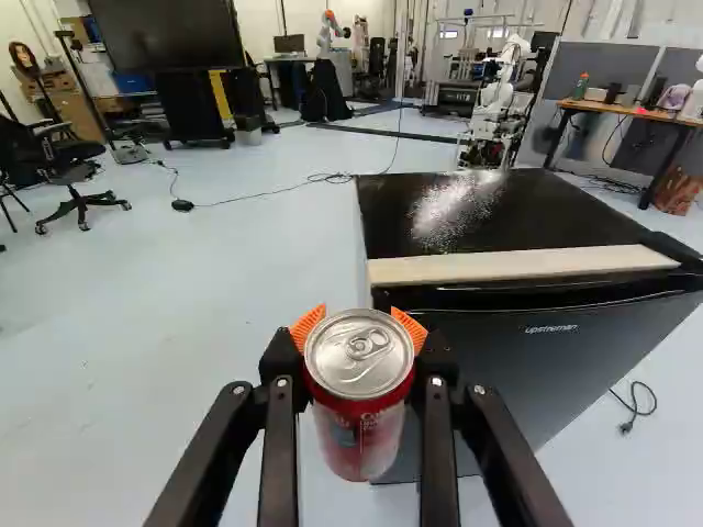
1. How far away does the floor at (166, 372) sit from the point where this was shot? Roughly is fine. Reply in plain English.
Somewhere near 3 ft.
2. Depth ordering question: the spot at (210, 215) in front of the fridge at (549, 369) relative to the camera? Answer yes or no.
No
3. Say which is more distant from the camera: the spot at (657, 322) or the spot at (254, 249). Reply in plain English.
The spot at (254, 249) lies farther out.
